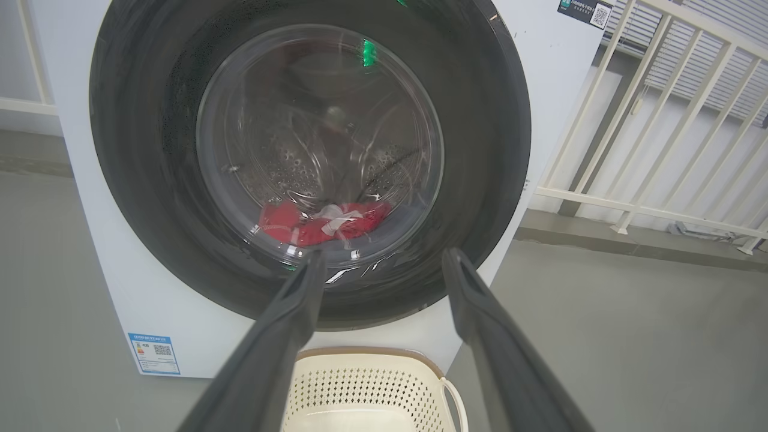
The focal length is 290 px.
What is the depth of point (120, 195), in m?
0.319
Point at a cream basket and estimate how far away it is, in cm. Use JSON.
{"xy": [363, 389], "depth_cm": 57.0}
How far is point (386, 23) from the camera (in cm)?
27.8
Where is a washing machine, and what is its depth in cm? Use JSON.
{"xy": [289, 126], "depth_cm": 41.7}
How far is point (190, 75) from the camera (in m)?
0.296
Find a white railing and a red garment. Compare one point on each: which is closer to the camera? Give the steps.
White railing: pixel (633, 206), depth: about 152.3 cm
Red garment: pixel (281, 224), depth: about 45.4 cm
Depths: 45.4 < 152.3
Closer: red garment
